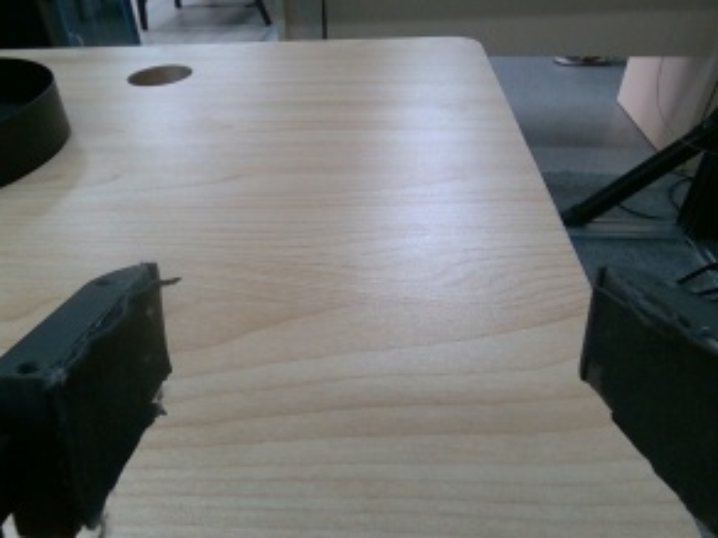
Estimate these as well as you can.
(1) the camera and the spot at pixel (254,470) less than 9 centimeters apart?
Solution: no
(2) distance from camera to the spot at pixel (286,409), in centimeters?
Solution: Approximately 15.7 centimeters.
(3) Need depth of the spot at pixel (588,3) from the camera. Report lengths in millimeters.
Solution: Looks like 1282 millimeters.
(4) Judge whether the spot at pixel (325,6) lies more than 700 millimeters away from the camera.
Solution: yes
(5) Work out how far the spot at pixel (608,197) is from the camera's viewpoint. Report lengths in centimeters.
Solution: 125.9 centimeters or so.
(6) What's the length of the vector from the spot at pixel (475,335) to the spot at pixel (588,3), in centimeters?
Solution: Looks like 137.8 centimeters.
